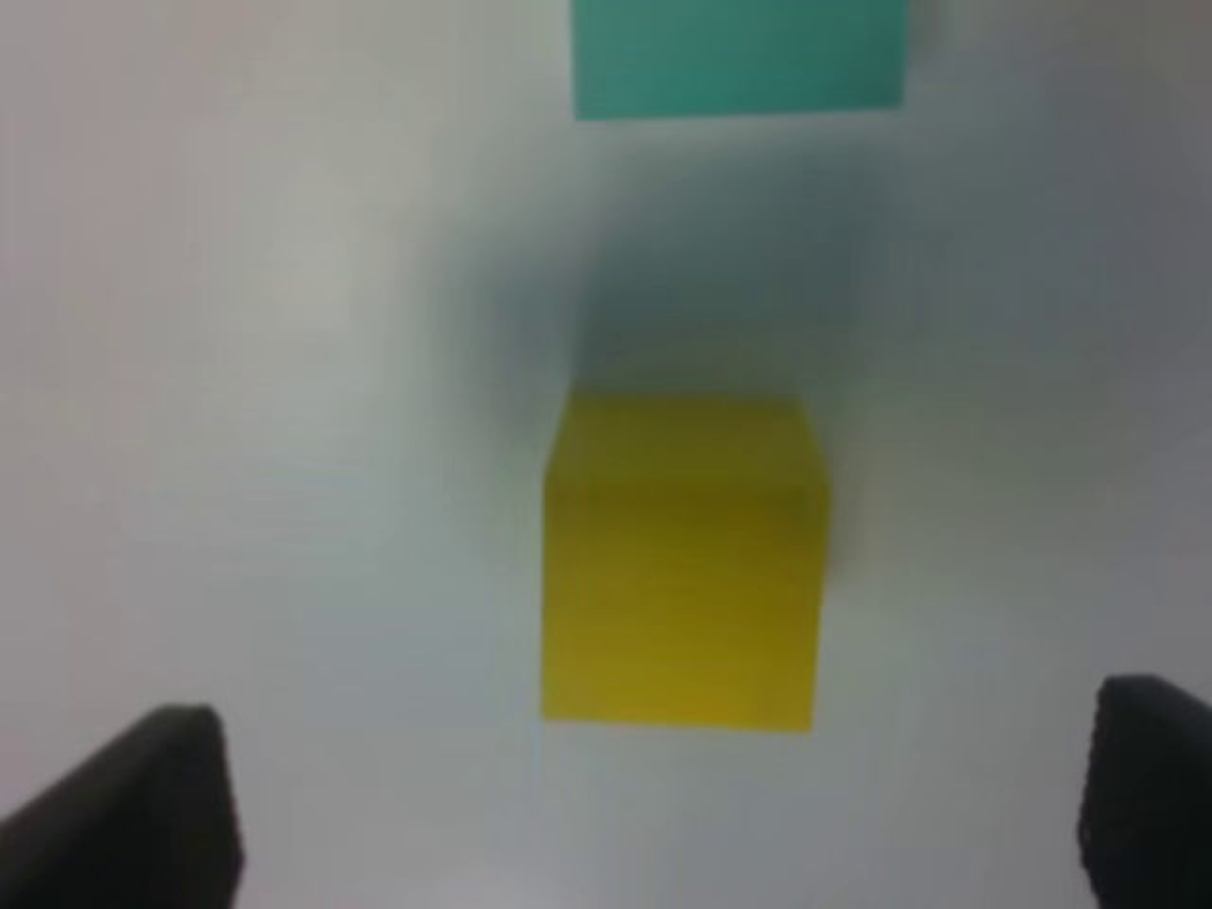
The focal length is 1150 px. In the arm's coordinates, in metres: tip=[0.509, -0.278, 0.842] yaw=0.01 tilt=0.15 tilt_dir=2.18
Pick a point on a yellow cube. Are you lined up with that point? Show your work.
Yellow cube: at (684, 559)
Where the gripper would land: (644, 583)
Gap right in the picture ≈ 0.005 m
Gap up in the picture ≈ 0.004 m
Picture right, in the arm's axes = (cos(yaw), sin(yaw)) = (cos(0.01), sin(0.01)) = (1.000, 0.010)
Picture up, in the arm's axes = (-sin(yaw), cos(yaw)) = (-0.010, 1.000)
Move = gap right × picture right + gap up × picture up = 0.005 × (1.000, 0.010) + 0.004 × (-0.010, 1.000) = (0.005, 0.004) m
Goal = tip + move = (0.509, -0.278) + (0.005, 0.004) = (0.514, -0.274) m
Distance to move = √(0.005² + 0.004²) = 0.006 m
Lined up (within 0.02 m)? 0.006 < 0.02, so yes
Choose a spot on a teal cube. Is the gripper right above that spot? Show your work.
Teal cube: at (739, 53)
Where the gripper would land: (644, 583)
Gap right in the picture ≈ 0.010 m
Gap up in the picture ≈ 0.071 m
Picture right, in the arm's axes = (cos(yaw), sin(yaw)) = (cos(0.01), sin(0.01)) = (1.000, 0.010)
Picture up, in the arm's axes = (-sin(yaw), cos(yaw)) = (-0.010, 1.000)
Move = gap right × picture right + gap up × picture up = 0.010 × (1.000, 0.010) + 0.071 × (-0.010, 1.000) = (0.009, 0.071) m
Goal = tip + move = (0.509, -0.278) + (0.009, 0.071) = (0.518, -0.207) m
Distance to move = √(0.009² + 0.071²) = 0.072 m
Lined up (within 0.02 m)? 0.072 ≥ 0.02, so no
